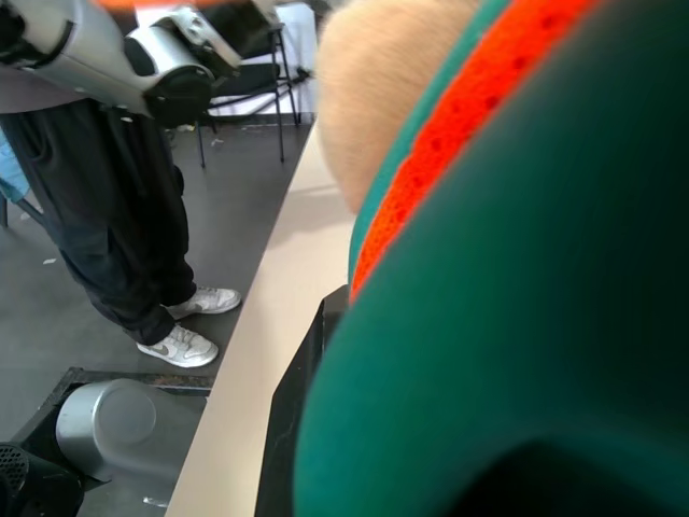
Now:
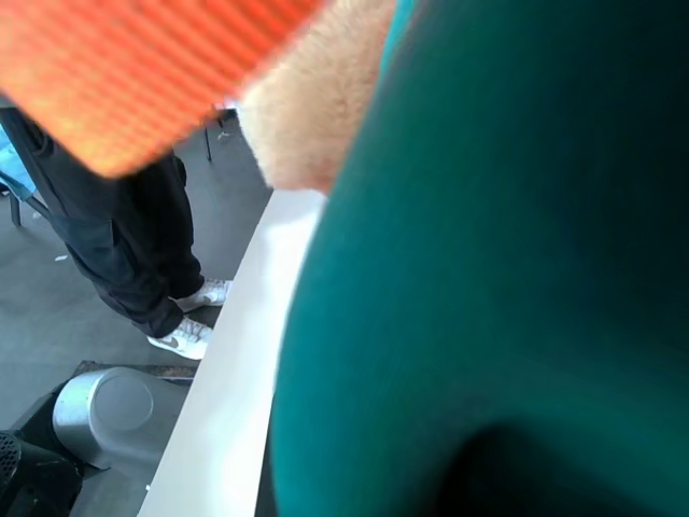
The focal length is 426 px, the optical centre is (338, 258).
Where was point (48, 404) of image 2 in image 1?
[51, 416]
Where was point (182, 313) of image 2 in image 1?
[173, 321]
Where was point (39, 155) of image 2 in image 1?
[37, 161]
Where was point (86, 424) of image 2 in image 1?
[90, 437]
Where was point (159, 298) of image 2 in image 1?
[151, 306]
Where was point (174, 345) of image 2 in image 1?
[165, 352]
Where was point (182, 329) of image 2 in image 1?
[173, 336]
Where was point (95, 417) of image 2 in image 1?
[99, 430]
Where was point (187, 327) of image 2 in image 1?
[178, 335]
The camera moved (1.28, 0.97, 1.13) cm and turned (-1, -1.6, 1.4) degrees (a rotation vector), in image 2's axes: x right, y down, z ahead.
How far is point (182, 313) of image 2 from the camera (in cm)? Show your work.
Same point in image 1: (173, 321)
Lens distortion: small
Corrected for the turn = (173, 321) rotated by (1, 1.6, -1.4) degrees = (188, 317)
Shift in x = 188 - 182 = 6 px, too small to triangulate
Depth ≈ 106.1 cm
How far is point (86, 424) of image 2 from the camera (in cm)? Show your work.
Same point in image 1: (90, 437)
Lens distortion: small
Corrected for the turn = (90, 437) rotated by (1, 1.6, -1.4) degrees = (112, 431)
Shift in x = 112 - 86 = 26 px
Pixels from centre = 112 - 338 = -226 px
Depth = (focal length * move right - pixels from centre * move ahead) / shift = (426 * 1.28 - (-226) * 1.13) / 26 = (545.28 - (-255.38)) / 26 = 800.66 / 26 = 30.8 cm
